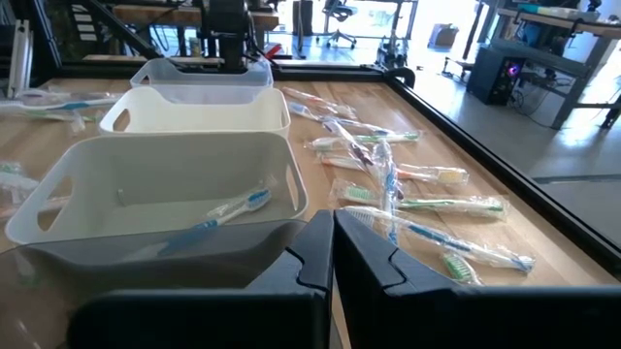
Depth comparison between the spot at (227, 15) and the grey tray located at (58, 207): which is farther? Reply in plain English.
The farther one is the spot at (227, 15).

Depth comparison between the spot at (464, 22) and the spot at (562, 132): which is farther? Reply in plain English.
The farther one is the spot at (464, 22).

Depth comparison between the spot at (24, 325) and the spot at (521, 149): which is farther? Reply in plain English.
The farther one is the spot at (521, 149).

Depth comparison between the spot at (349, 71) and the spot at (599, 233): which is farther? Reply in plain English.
The farther one is the spot at (349, 71).

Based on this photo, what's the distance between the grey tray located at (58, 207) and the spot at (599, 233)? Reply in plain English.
The distance is about 0.531 m.

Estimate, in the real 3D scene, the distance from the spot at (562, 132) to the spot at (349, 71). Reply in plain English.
approx 3.031 m

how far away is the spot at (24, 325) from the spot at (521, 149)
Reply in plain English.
The distance is about 2.964 m.

